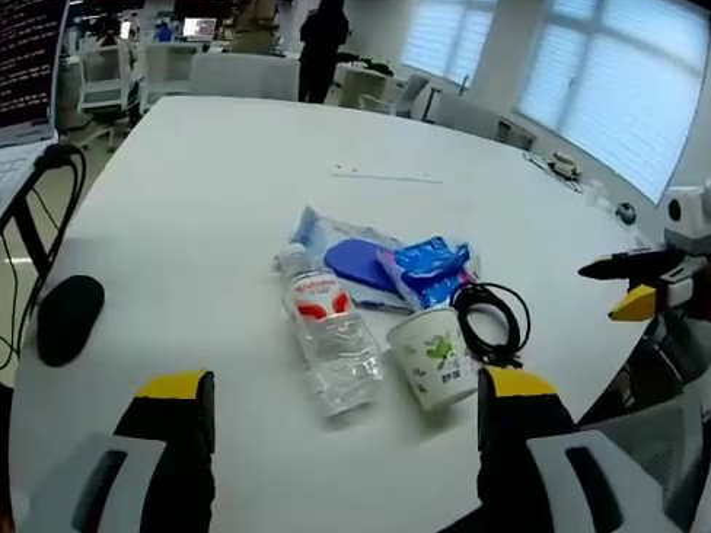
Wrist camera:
closer: point (354, 58) or point (101, 289):
point (101, 289)
point (359, 498) camera depth (cm):
19
point (413, 347)-to-point (394, 69) depth gap (cm):
370
estimated depth of point (373, 29) (cm):
426
